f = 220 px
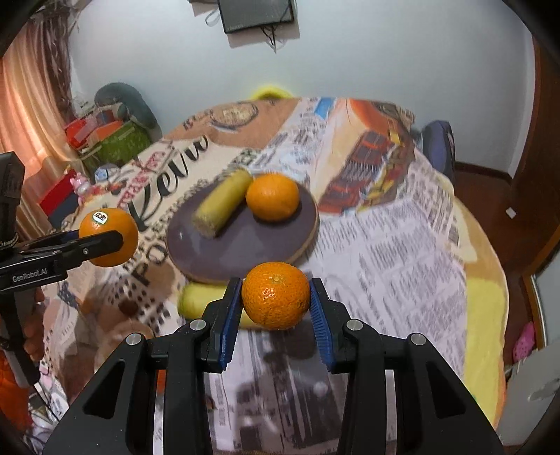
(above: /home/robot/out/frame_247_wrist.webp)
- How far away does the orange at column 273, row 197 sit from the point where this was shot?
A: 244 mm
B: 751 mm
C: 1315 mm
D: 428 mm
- A
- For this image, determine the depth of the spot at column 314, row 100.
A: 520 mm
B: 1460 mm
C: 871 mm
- A
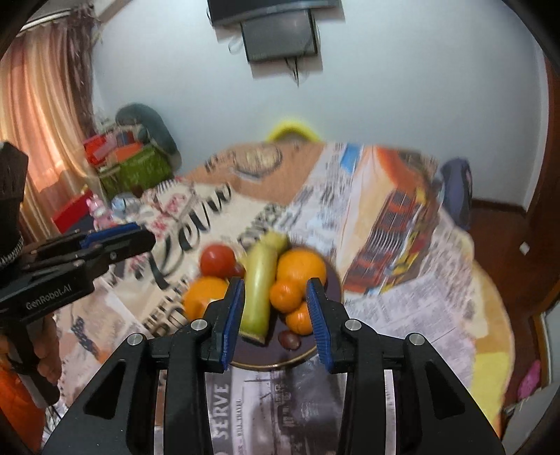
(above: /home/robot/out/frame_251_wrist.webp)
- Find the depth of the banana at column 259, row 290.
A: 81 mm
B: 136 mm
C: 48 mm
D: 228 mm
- D
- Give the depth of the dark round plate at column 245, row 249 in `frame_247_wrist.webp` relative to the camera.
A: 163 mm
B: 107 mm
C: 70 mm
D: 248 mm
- D
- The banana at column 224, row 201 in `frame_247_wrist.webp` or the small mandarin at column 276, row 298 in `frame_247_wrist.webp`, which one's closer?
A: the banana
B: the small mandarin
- B
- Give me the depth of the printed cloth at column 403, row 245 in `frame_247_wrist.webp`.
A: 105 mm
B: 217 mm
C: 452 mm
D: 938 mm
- B
